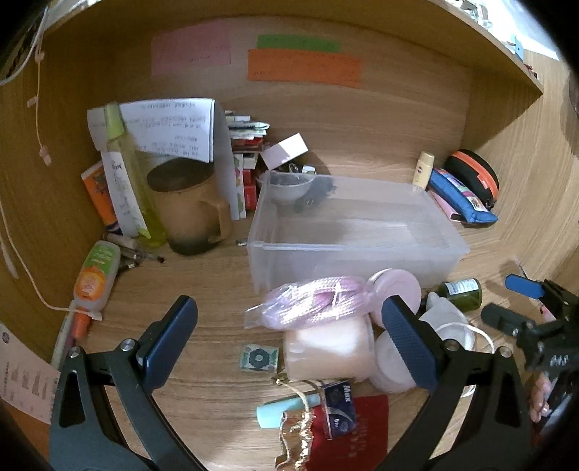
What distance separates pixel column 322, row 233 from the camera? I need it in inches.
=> 13.2 inches
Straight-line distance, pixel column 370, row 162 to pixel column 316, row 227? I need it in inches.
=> 8.7 inches
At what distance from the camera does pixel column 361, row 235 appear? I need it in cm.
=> 33.5 centimeters
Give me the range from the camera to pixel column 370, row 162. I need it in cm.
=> 44.5 centimeters
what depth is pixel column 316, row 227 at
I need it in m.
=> 0.345 meters
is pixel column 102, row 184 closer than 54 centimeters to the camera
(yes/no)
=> yes
